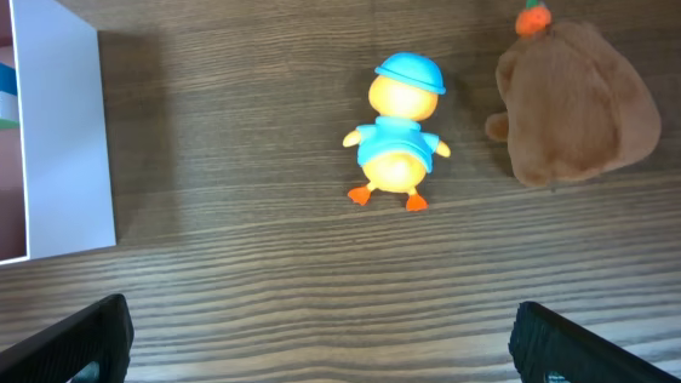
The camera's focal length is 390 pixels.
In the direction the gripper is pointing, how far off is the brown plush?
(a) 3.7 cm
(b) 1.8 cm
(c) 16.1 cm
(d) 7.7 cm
c
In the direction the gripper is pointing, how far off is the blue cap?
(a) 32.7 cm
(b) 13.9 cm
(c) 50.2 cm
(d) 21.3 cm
d
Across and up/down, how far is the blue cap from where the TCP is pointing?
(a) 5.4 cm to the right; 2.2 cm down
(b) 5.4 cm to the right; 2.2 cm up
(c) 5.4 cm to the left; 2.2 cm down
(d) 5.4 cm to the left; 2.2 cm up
b
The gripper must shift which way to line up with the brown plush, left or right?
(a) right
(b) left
a
